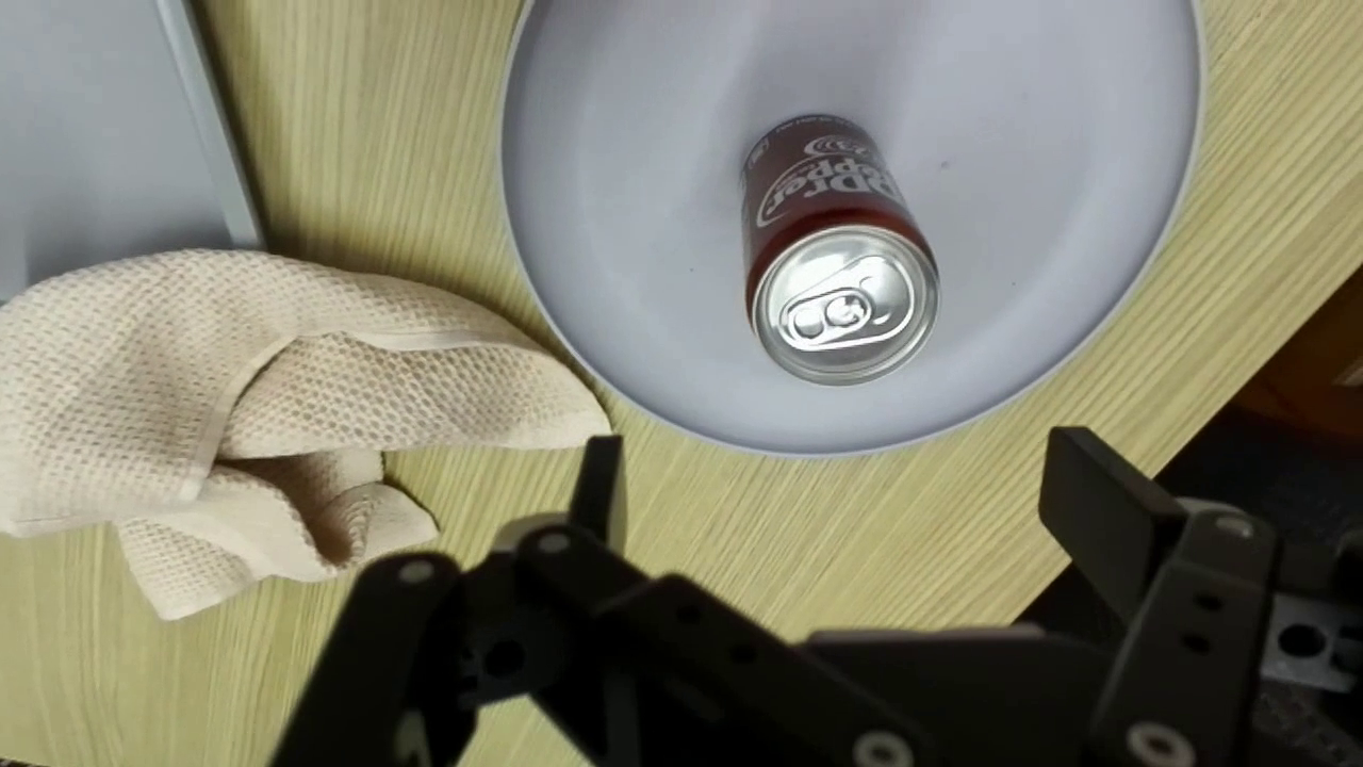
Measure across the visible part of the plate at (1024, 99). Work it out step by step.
True size ≈ 26.2 cm
Opposite edges: (510, 227), (1168, 227)
Apparent size = 1168 - 510 = 658 px
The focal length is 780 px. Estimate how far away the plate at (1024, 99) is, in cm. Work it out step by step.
Depth = focal length · true size / apparent size = 780 · 26.2 / 658 = 31.1 cm
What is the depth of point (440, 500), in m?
0.419
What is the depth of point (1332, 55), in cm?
28.5
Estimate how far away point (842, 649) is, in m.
0.091
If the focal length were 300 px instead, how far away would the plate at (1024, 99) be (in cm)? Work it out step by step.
Depth = focal length · true size / apparent size = 300 · 26.2 / 658 = 11.9 cm
